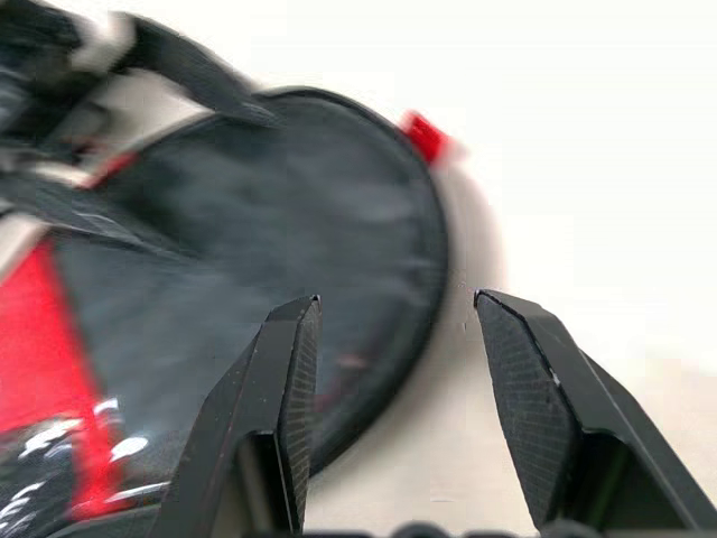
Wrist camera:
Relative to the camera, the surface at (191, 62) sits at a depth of 0.19 m.
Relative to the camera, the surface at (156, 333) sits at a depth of 0.16 m.
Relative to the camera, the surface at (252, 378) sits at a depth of 0.07 m.
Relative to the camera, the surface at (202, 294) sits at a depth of 0.17 m.
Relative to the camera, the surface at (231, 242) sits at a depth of 0.18 m.
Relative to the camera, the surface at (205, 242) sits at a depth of 0.18 m.
